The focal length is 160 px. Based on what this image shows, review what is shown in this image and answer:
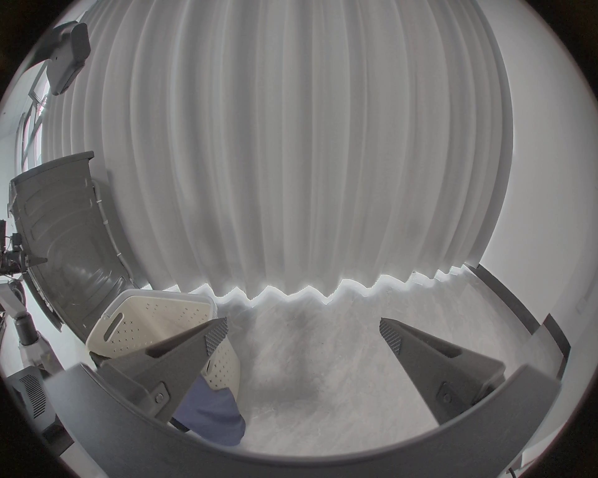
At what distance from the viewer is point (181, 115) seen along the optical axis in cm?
40.6

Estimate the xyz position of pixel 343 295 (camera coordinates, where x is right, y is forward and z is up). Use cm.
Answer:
(24.4, 85.5, -31.2)

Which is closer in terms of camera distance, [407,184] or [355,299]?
[407,184]

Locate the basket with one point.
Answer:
[139,315]

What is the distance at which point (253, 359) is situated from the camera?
54.0 centimetres

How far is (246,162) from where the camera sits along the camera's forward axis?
0.534 metres

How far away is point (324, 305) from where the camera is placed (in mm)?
796

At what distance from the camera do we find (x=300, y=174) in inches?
22.29

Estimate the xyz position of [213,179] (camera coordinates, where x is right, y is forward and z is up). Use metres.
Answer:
(-0.347, 0.589, 0.239)

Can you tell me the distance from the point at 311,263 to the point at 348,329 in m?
0.352

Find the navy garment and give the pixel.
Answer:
(212, 414)

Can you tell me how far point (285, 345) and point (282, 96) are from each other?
3.044 feet

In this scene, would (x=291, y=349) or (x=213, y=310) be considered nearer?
(x=213, y=310)

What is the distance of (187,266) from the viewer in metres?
0.769

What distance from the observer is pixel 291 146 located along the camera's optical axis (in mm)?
510

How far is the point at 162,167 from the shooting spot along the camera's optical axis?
1.767 feet

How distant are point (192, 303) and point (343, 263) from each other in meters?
0.642

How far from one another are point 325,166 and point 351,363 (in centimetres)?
76.4
